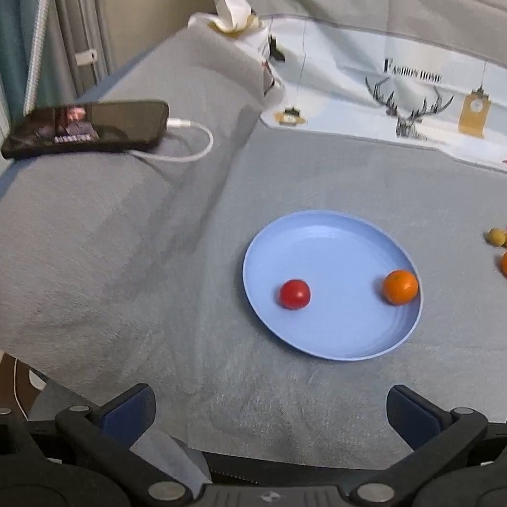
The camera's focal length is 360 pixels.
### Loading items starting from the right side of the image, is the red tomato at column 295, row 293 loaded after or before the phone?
before

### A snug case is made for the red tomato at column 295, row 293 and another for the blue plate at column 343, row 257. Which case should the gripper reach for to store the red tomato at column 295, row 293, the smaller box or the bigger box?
the smaller box

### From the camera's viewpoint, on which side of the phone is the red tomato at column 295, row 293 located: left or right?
right

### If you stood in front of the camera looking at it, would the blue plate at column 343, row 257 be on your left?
yes

